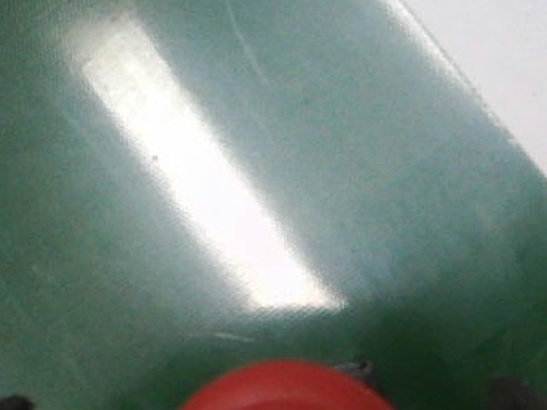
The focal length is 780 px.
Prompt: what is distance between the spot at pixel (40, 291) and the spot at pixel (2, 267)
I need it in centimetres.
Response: 1.1 cm

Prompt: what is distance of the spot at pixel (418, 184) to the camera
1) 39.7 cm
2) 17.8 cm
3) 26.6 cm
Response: 2)

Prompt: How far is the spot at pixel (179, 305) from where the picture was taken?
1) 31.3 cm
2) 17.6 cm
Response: 2)

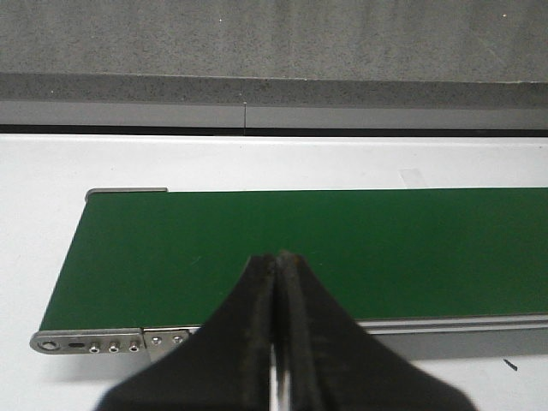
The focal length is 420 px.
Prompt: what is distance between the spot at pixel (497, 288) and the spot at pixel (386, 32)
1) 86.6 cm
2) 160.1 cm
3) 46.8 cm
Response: 3)

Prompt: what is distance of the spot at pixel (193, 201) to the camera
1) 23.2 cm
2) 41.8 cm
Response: 2)

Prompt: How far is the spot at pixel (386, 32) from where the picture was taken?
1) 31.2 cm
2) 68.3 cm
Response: 2)

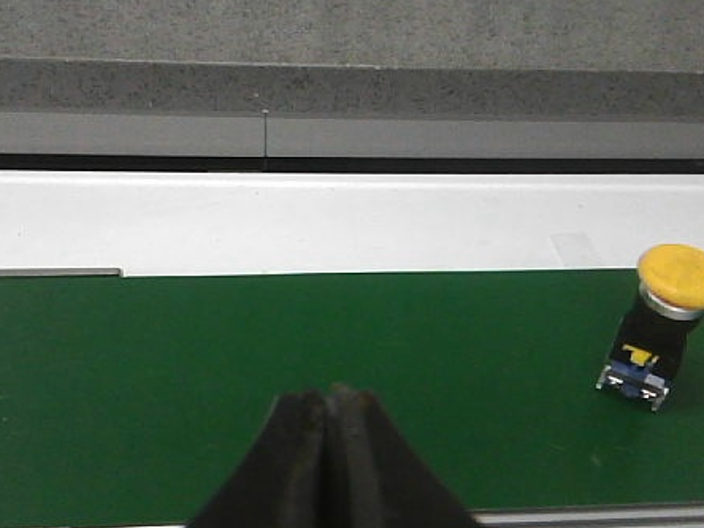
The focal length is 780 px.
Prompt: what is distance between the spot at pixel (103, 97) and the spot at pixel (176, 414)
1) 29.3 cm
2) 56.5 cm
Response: 1)

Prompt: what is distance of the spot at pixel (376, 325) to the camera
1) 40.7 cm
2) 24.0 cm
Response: 1)

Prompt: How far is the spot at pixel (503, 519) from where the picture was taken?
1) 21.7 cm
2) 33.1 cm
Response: 2)

